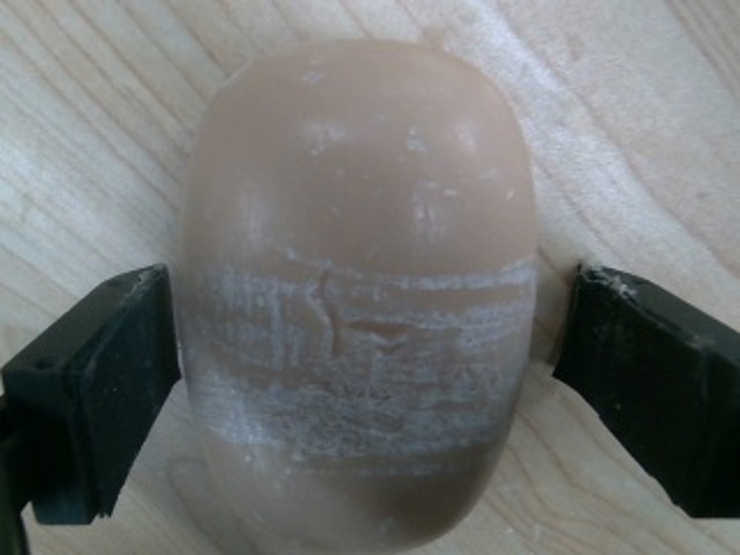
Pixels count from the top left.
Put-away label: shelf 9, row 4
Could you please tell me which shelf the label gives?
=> The label gives shelf 9.
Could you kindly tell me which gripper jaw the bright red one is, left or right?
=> Neither is red; both are black.
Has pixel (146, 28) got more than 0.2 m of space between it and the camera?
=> No.
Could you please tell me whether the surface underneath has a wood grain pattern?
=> Yes, it does.
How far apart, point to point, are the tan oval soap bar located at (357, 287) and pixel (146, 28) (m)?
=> The actual distance between the tan oval soap bar located at (357, 287) and pixel (146, 28) is close to 0.060 m.
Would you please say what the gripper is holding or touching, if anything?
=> Its jaws are on either side of a smooth, tan, rounded object, but it doesn't appear to be firmly gripped.
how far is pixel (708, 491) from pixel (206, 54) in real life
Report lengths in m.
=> The real-world distance between pixel (206, 54) and pixel (708, 491) is approximately 0.100 m.
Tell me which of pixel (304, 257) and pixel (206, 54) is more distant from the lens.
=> Of pixel (304, 257) and pixel (206, 54), the more remote from the camera is pixel (206, 54).
